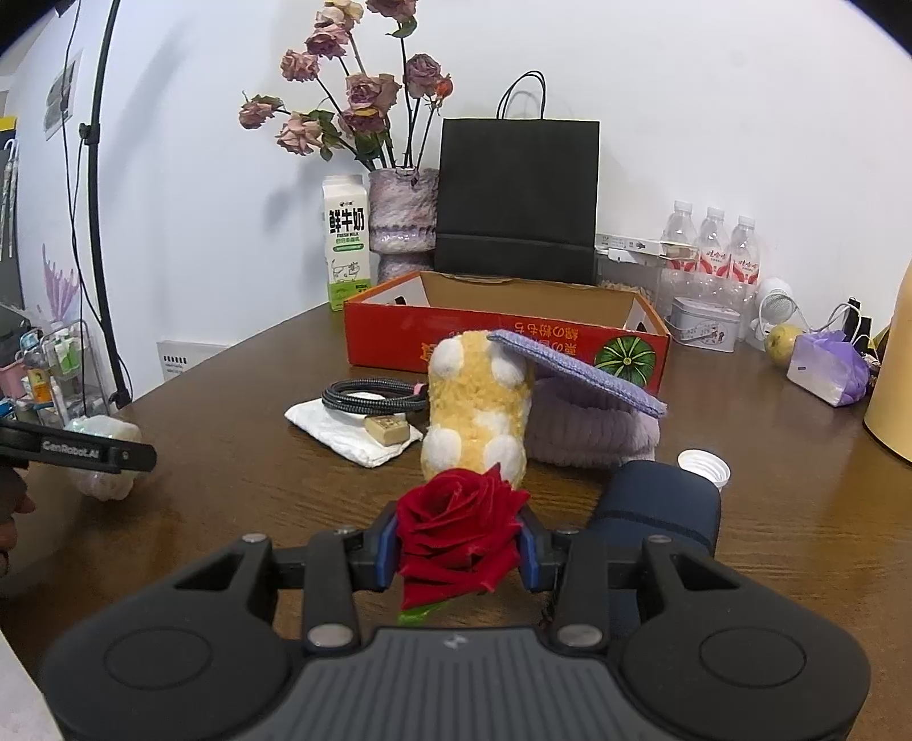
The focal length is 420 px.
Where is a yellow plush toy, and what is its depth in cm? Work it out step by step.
Pixel: (479, 392)
Edge pixels: (430, 403), (528, 411)
Size in the image = sqrt((528 - 430)^2 + (411 - 403)^2) = 98 px
Actual size: about 5.4 cm
Depth = focal length * actual size / size in the image = 420 * 5.4 / 98 = 23.1 cm
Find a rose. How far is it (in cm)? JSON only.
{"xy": [457, 531], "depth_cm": 12.1}
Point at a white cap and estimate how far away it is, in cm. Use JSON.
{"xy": [711, 467], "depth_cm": 26.2}
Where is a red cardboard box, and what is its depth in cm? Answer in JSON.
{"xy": [397, 322], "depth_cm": 42.2}
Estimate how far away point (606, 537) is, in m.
0.196
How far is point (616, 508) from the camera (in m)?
0.215
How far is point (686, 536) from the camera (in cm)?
18.8
